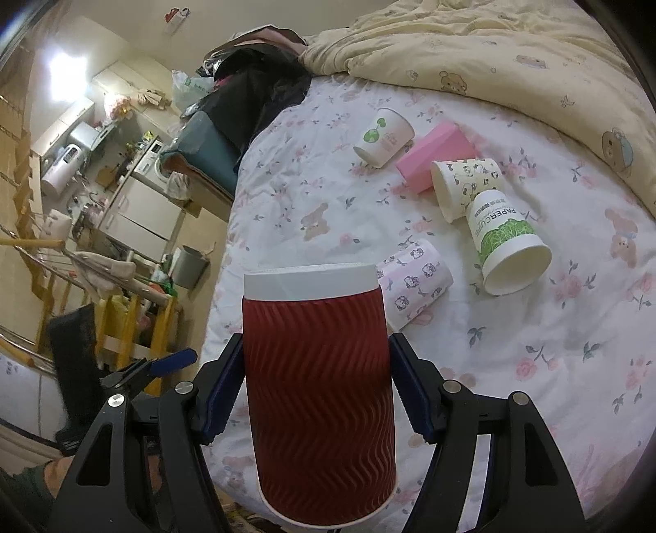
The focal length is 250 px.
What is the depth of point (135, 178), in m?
1.985
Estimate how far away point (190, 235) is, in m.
2.027
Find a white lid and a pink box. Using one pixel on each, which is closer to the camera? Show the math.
White lid: at (313, 282), depth ≈ 8.8 cm
Pink box: at (445, 143), depth ≈ 23.6 cm
Comparison: 8.8 < 23.6
Closer to the camera: white lid
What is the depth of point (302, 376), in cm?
8.4
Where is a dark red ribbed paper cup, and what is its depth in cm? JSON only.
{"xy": [315, 330], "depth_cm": 8.6}
